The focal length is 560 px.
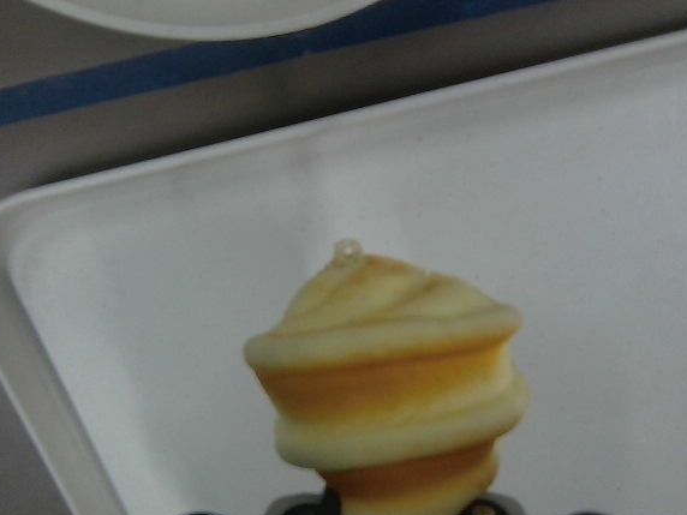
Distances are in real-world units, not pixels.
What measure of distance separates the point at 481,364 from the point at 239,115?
10.6 centimetres

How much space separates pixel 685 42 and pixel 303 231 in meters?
0.126

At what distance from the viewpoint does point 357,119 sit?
0.165 m

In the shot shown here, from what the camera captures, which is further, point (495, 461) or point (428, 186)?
point (428, 186)

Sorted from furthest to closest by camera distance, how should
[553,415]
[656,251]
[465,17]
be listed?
[553,415], [656,251], [465,17]

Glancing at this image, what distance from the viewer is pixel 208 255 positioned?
183 millimetres

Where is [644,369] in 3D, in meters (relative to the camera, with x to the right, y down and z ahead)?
(0.111, 0.041, 0.204)

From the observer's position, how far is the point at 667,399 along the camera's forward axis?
20.9cm

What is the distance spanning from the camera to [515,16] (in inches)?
6.47

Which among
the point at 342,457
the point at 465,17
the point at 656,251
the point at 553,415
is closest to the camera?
the point at 342,457

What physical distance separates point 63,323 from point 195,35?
0.360 feet

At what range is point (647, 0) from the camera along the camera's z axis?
16.4cm

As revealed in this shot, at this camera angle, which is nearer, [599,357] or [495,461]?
[495,461]

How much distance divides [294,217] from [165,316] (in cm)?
5.6

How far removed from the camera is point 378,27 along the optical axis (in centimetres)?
16.3

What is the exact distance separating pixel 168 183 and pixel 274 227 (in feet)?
0.115

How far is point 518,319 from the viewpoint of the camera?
0.181m

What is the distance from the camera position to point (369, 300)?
111 mm

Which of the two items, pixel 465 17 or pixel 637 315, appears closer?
pixel 465 17

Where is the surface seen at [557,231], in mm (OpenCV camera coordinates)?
(71, -9, 185)

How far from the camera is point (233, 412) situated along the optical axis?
20.3 centimetres

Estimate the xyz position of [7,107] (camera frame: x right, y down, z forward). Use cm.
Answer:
(-9.9, -4.4, 16.6)

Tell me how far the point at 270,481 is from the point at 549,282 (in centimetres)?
12.8
